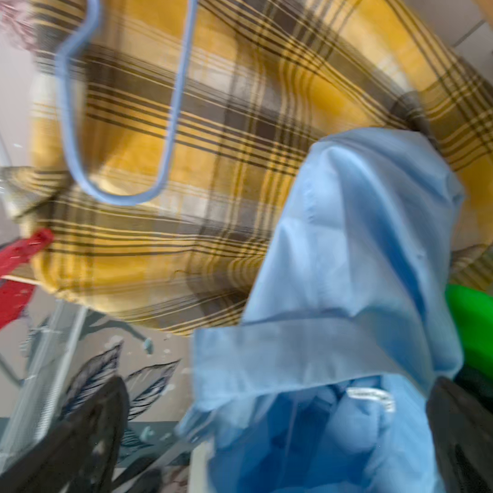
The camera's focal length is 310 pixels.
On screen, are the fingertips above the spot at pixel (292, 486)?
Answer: yes
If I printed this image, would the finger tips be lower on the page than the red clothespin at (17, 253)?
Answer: yes
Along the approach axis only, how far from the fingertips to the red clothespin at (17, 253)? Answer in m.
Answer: 0.152 m
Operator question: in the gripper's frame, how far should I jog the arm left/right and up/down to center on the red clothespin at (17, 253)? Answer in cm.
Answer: 21.8 cm left, 5.1 cm down
